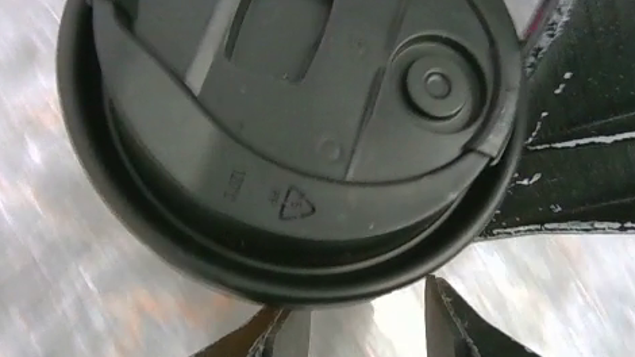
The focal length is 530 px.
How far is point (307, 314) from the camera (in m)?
0.137
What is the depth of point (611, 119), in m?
0.118
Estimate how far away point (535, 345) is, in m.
0.199
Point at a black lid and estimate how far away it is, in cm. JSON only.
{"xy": [306, 61], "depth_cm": 9.2}
